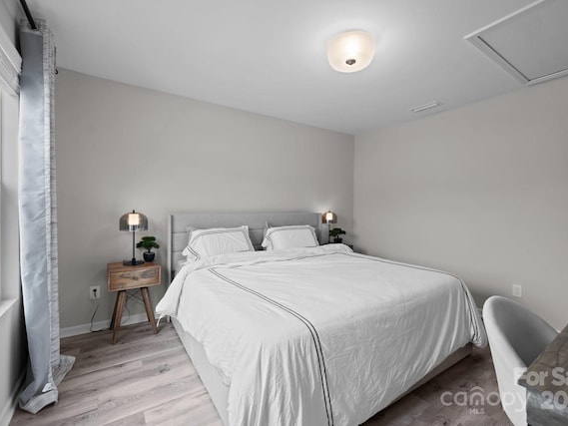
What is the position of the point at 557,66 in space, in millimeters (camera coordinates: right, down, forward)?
(2356, -1261, 2251)

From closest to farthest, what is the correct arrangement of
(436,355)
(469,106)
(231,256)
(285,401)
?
(285,401)
(436,355)
(231,256)
(469,106)

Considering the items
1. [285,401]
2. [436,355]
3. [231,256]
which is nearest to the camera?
[285,401]

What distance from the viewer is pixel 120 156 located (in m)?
2.84

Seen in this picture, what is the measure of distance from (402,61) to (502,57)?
792 millimetres

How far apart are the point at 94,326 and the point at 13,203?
1.51 meters

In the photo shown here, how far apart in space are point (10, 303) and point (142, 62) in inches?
79.1

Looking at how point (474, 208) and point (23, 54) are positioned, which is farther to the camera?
point (474, 208)

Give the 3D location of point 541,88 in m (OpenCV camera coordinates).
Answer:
(2.55, -1.23, 2.60)

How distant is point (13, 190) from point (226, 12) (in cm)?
172

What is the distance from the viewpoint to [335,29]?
1.89m

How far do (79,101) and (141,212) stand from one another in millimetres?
1141

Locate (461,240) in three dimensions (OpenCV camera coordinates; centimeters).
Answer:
(218, 34, 327)

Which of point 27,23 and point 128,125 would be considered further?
point 128,125

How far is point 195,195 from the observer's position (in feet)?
10.6

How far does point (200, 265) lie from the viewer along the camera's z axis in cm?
244

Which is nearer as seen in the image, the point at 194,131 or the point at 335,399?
the point at 335,399

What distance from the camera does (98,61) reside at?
2432 millimetres

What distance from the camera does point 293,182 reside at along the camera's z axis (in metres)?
4.00

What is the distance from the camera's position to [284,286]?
1918 millimetres

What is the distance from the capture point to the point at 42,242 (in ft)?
5.91

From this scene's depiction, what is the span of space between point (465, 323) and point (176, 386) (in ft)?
6.84

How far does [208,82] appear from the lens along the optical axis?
277 cm
